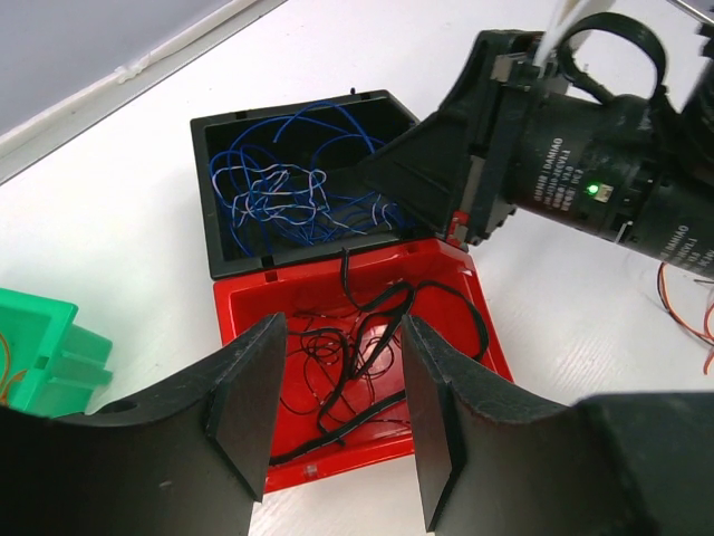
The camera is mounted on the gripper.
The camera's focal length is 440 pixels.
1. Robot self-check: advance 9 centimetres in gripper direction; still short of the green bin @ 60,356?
no
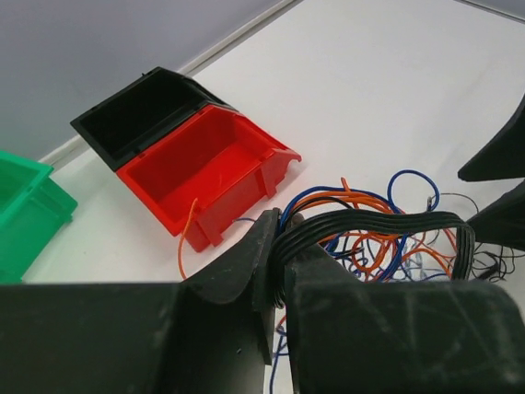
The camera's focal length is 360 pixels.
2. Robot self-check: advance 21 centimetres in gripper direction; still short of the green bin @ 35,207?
no
